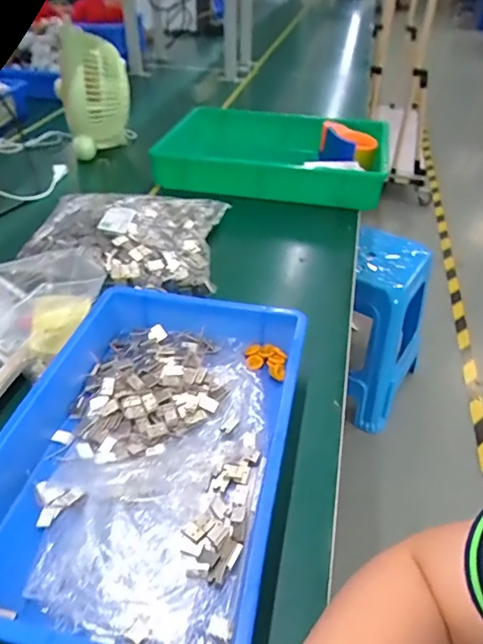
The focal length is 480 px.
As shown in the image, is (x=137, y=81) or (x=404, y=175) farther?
(x=404, y=175)

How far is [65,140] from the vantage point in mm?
1130

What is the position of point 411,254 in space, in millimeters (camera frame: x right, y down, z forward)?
(462, -182, 1300)

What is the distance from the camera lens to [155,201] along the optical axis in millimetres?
778

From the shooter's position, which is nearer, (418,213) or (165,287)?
(165,287)

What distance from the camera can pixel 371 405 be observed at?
4.581 feet

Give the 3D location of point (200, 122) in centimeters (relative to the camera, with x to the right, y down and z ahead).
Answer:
(-9.7, -46.5, 111.9)

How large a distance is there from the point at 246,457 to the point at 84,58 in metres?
0.85

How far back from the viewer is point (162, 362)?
53.4cm

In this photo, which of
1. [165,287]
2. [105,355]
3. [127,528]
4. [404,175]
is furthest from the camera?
[404,175]

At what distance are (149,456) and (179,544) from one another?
0.289ft

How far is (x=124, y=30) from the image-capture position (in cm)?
156.5

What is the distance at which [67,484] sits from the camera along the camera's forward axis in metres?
0.43

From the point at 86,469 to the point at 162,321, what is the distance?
0.21 m

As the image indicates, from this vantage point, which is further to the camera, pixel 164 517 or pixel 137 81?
pixel 137 81

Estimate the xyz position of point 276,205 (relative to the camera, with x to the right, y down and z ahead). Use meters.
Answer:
(0.065, -0.213, 0.878)

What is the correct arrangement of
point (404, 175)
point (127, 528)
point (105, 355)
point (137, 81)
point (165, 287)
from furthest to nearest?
1. point (404, 175)
2. point (137, 81)
3. point (165, 287)
4. point (105, 355)
5. point (127, 528)

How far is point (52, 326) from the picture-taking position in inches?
21.20

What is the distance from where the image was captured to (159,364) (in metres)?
0.53

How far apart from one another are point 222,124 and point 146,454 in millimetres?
895

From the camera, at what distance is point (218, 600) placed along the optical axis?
0.37 metres

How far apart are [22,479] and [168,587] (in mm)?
168

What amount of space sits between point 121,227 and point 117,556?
1.454ft
